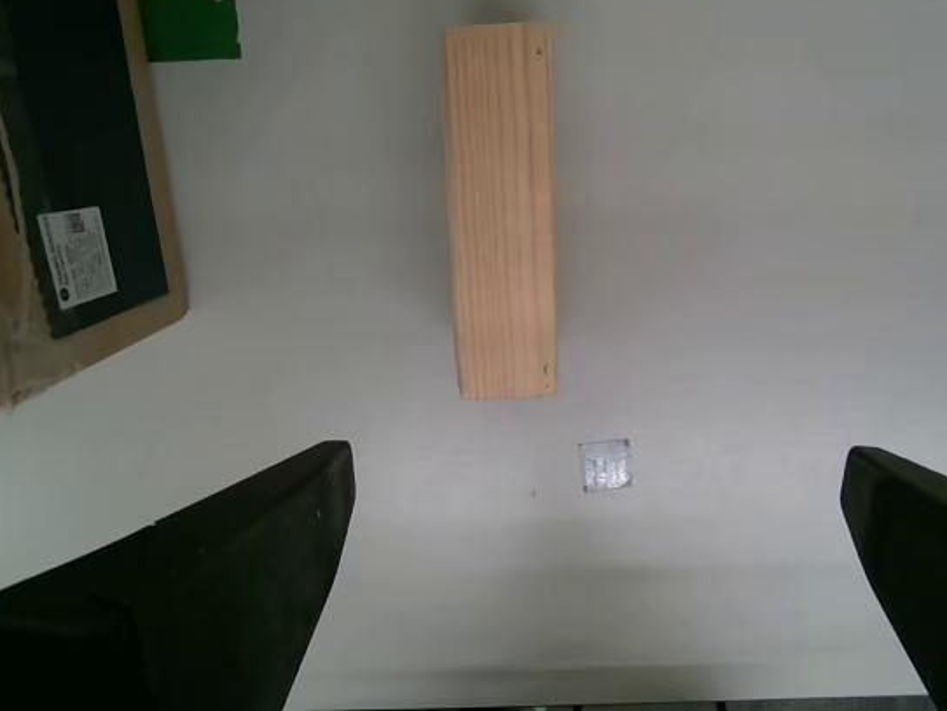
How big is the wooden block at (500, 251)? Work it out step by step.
Real span ≈ 12.3 cm
Edge pixels: (499, 25), (502, 397)
Span in the image = √((502 − 499)² + (397 − 25)²) = 372 px
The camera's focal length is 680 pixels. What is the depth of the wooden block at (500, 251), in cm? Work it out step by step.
Depth = focal length × real span ÷ span in the image = 680 × 12.3 ÷ 372 = 22.5 cm
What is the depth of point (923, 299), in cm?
30.1
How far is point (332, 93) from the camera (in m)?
0.27
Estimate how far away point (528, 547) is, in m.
0.33
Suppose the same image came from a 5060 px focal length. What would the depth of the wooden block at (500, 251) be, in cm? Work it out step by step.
Depth = focal length × real span ÷ span in the image = 5060 × 12.3 ÷ 372 = 167.3 cm
